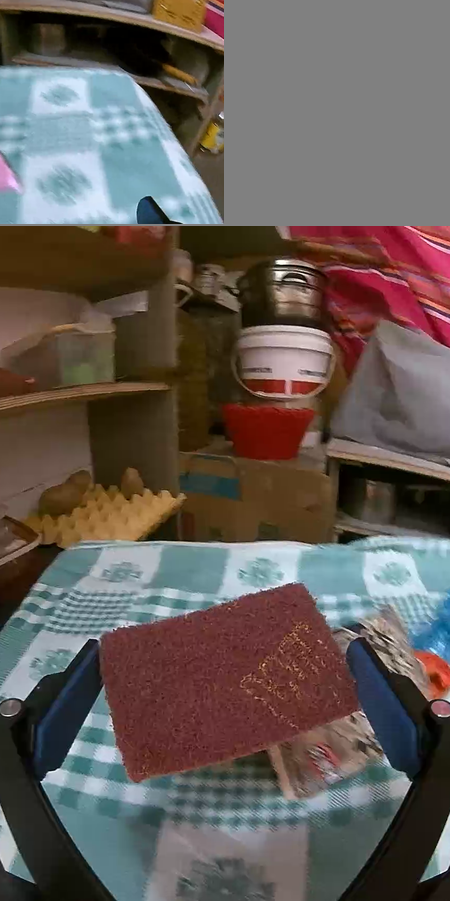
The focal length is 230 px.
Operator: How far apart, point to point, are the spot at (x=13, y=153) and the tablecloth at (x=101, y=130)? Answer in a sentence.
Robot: Going straight from the spot at (x=13, y=153) to the tablecloth at (x=101, y=130) covers 10.8 cm.
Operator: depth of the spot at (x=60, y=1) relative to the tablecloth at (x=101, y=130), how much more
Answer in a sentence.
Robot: The spot at (x=60, y=1) sits deeper in the scene than the tablecloth at (x=101, y=130), by 40.3 cm.
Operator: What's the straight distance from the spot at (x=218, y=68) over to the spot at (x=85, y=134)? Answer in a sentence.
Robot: The spot at (x=218, y=68) and the spot at (x=85, y=134) sit about 61.2 cm from each other.
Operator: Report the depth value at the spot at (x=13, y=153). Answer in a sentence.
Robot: Relative to the camera, the spot at (x=13, y=153) sits at a depth of 21.5 cm.
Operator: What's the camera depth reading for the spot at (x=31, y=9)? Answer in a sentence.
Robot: The photo places the spot at (x=31, y=9) at a depth of 57.4 cm.
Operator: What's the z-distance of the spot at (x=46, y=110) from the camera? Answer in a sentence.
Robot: The distance between the camera and the spot at (x=46, y=110) comes out to 28.5 cm.
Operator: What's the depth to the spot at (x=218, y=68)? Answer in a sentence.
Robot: From the viewpoint of this photo, the spot at (x=218, y=68) is 69.2 cm away.
